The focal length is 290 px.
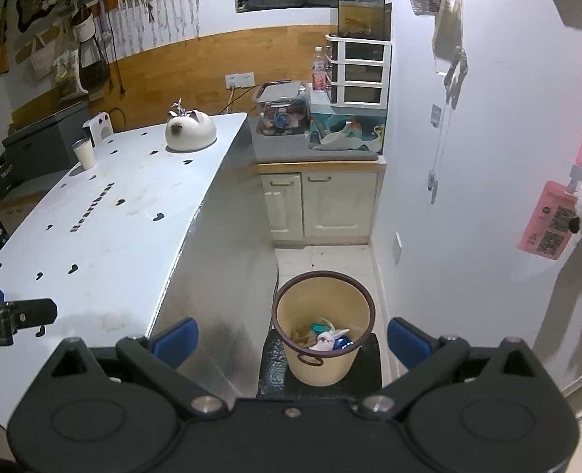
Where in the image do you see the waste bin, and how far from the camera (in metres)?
(323, 331), 0.851 metres

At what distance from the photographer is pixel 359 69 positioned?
39.47 inches

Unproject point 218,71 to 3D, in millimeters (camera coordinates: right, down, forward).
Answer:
(-431, -985, 1512)

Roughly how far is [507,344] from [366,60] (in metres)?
1.184

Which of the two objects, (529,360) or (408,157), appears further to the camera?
(408,157)

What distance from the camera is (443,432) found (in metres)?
0.041

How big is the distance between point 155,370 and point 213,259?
620 millimetres

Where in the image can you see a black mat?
(272,363)

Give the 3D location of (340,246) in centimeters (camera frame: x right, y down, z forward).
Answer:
(27.4, 5.2, 159.3)

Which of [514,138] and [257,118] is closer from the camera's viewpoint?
[514,138]

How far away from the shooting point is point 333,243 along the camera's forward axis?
1.581 meters

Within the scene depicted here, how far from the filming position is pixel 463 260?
0.560 metres

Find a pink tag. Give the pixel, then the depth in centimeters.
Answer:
(547,220), 24.3 centimeters

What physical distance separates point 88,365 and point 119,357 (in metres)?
0.014

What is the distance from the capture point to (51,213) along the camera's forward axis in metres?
0.684

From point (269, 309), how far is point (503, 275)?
3.128ft

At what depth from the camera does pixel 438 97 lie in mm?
620

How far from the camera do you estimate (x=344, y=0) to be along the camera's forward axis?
2.700 feet

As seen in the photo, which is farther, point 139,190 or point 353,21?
point 353,21

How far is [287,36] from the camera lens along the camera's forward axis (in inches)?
54.17
